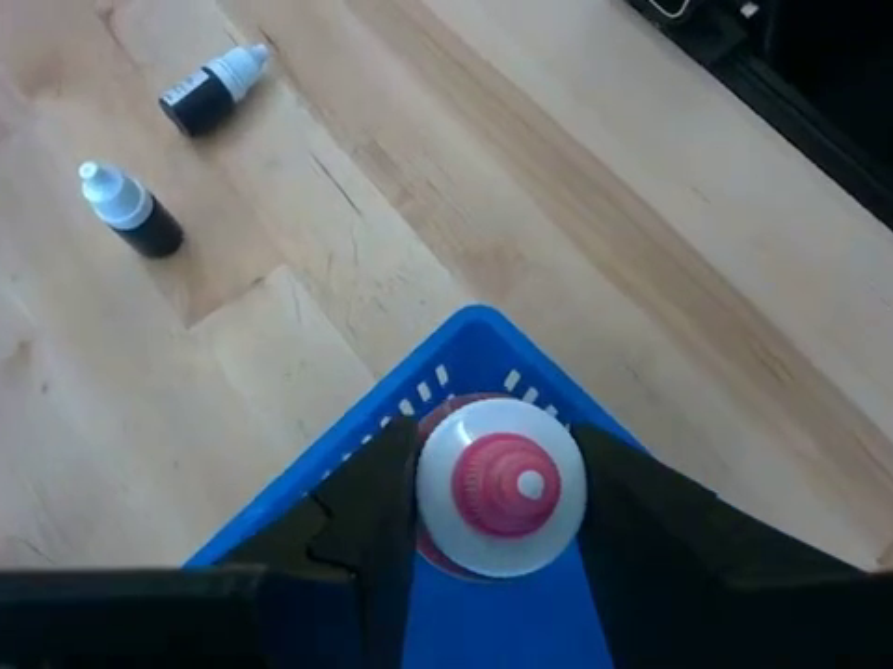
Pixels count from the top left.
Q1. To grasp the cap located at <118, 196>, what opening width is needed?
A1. 17 mm

